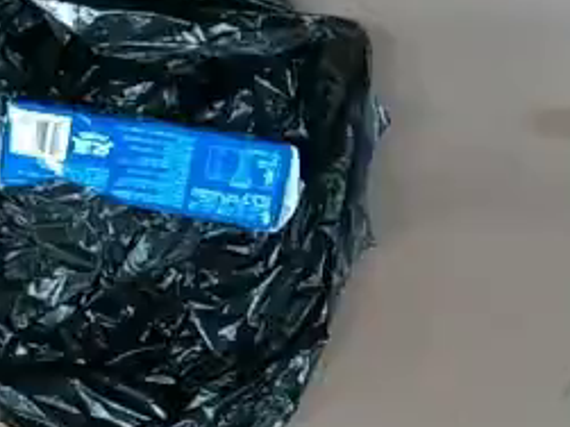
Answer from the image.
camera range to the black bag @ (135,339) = 63 cm.
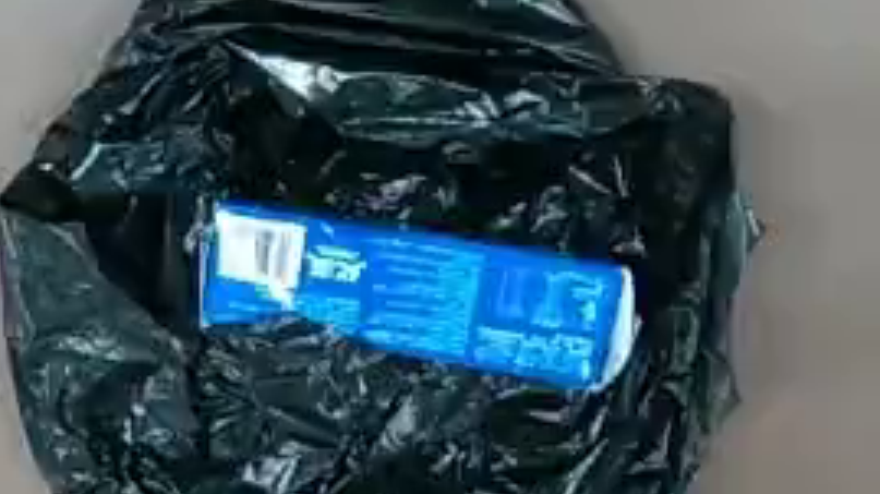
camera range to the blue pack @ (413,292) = 53 cm.
